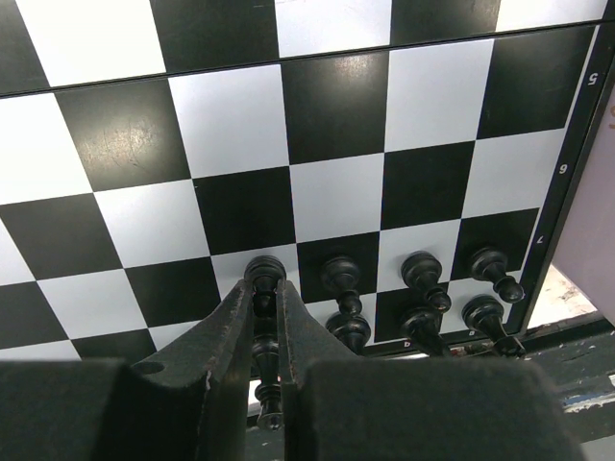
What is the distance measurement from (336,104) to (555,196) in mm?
96

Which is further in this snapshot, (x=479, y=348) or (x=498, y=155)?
(x=479, y=348)

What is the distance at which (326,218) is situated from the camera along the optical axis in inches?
5.86

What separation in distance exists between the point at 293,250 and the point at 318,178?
0.030 metres

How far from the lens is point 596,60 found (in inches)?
5.26

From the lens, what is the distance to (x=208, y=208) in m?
0.139

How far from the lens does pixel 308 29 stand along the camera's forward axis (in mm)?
113

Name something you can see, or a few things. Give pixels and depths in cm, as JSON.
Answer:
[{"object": "upright black pawn", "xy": [264, 271], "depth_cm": 15.2}, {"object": "board", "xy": [239, 125], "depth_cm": 12.4}]

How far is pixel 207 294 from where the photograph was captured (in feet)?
0.523

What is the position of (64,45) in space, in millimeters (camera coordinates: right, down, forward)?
(-63, -48, 104)

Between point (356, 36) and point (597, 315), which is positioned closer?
point (356, 36)

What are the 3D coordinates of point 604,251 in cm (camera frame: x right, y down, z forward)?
(10.7, 0.8, 15.5)

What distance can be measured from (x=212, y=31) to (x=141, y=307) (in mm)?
104

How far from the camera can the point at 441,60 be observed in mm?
124

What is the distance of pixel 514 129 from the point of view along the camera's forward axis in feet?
0.465

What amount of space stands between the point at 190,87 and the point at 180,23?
1.7 centimetres

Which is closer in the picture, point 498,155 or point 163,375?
point 163,375

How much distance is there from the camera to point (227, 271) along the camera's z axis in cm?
15.5
